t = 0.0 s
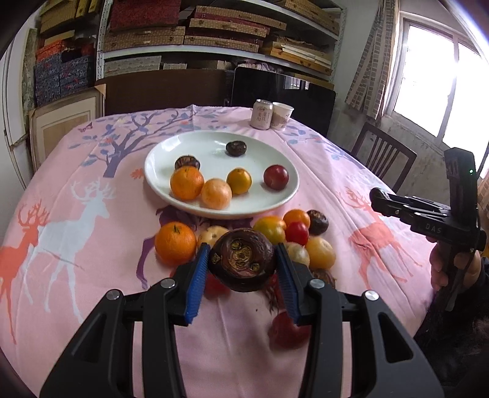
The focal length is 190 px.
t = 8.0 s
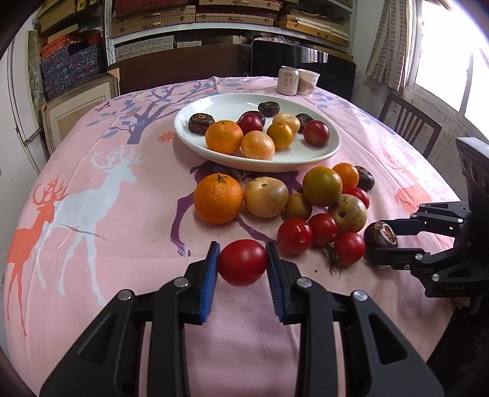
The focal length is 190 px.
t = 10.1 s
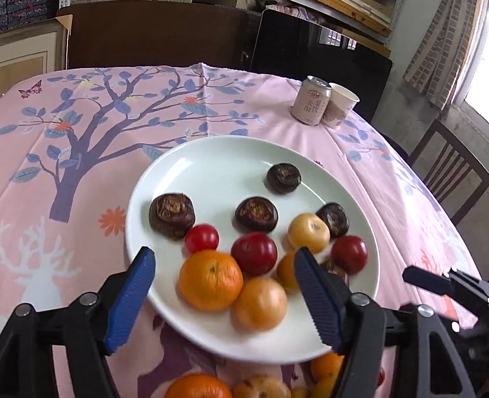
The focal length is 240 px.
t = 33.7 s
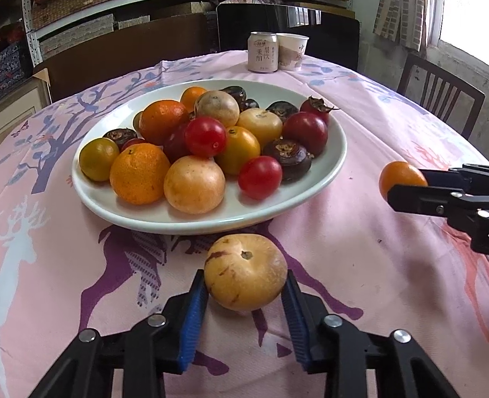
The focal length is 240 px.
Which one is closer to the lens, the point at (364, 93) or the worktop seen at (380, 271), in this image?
Weighing the point at (364, 93) against the worktop seen at (380, 271) for camera distance, the nearer is the worktop seen at (380, 271).

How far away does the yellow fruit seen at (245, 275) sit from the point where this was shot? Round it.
Along the camera's viewing axis, the yellow fruit seen at (245, 275) is 10cm out.

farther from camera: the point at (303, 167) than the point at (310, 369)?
Yes

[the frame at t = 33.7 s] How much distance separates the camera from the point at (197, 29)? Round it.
The depth of the point at (197, 29) is 95cm.

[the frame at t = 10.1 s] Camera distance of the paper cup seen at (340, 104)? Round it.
In camera coordinates, the paper cup seen at (340, 104) has a depth of 45cm.

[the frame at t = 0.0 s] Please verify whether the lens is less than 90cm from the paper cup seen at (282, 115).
Yes

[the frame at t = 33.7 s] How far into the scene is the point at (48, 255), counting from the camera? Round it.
The depth of the point at (48, 255) is 14cm.

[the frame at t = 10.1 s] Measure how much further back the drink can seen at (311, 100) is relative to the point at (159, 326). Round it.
How much farther the drink can seen at (311, 100) is than the point at (159, 326) from the camera: 27cm.

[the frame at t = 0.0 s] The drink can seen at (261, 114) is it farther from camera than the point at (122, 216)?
Yes

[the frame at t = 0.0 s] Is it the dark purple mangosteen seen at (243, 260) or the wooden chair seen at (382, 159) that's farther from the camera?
When the dark purple mangosteen seen at (243, 260) and the wooden chair seen at (382, 159) are compared by camera distance, the farther is the wooden chair.

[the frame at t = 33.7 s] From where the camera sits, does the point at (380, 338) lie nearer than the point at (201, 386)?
Yes

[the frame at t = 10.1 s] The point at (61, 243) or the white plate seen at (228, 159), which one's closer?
Between the white plate seen at (228, 159) and the point at (61, 243), the lens is nearest to the point at (61, 243).

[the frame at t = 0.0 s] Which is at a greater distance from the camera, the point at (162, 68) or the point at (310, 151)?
Of the pair the point at (162, 68) and the point at (310, 151), the one farther out is the point at (162, 68).

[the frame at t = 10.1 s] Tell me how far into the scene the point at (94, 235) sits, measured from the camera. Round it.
The point at (94, 235) sits 20cm from the camera.

